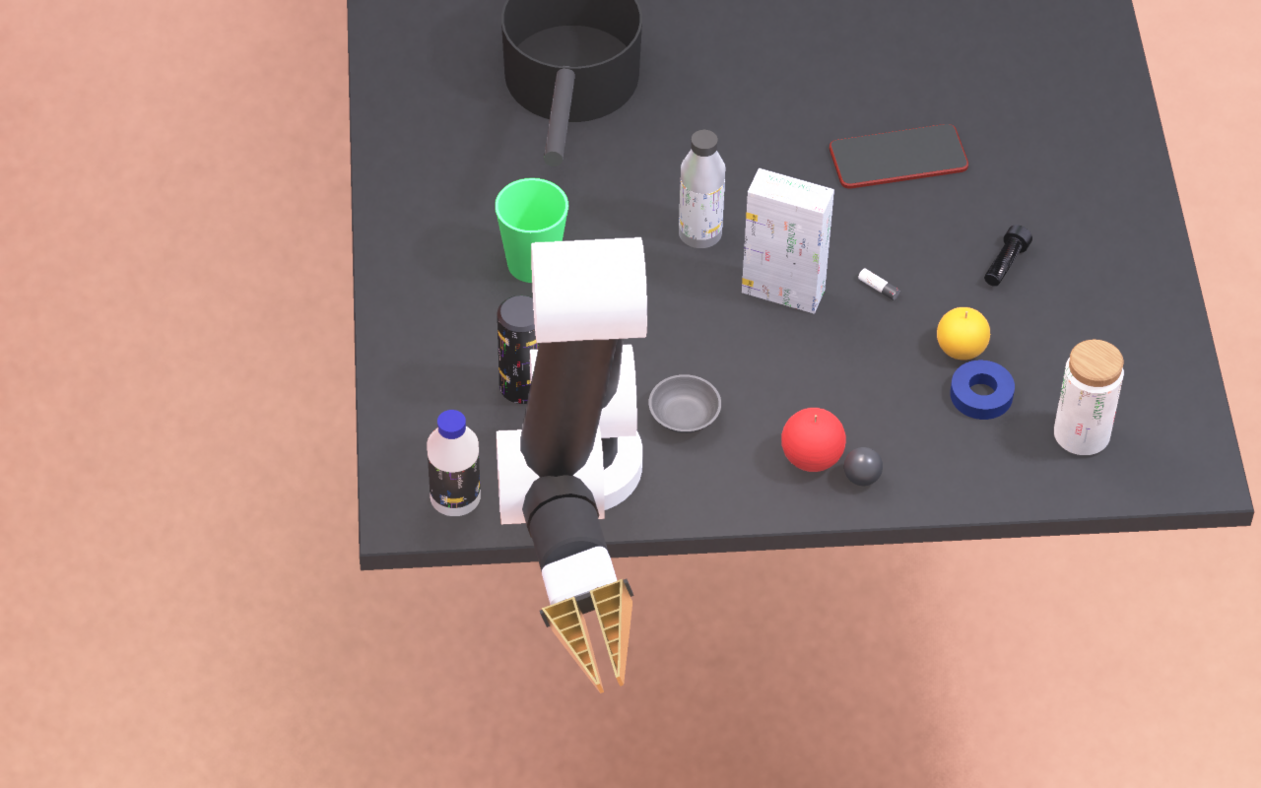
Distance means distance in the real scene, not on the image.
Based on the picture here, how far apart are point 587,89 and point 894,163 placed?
0.377m

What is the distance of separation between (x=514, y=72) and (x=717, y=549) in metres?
0.698

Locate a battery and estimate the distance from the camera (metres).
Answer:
(879,284), 3.691 metres

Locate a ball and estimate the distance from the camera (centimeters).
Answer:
(863, 466), 349.4 centimeters

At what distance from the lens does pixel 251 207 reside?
15.991 ft

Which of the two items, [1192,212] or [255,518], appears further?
[1192,212]

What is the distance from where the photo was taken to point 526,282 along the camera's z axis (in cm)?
370.3

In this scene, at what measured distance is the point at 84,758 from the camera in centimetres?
425.6

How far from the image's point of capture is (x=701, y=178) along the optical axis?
364.9cm

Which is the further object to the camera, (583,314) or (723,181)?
(723,181)

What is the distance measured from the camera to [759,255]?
11.929 ft

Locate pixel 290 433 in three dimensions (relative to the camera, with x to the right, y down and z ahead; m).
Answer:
(-0.491, 0.058, 4.602)

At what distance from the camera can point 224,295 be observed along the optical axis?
15.626 feet

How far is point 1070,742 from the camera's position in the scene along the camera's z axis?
4292 millimetres

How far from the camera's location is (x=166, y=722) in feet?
14.085

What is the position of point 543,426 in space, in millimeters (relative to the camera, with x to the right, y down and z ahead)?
(-89, 34, 3277)

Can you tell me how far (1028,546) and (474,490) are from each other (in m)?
1.260

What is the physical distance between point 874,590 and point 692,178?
983mm

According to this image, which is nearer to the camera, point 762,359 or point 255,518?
point 762,359
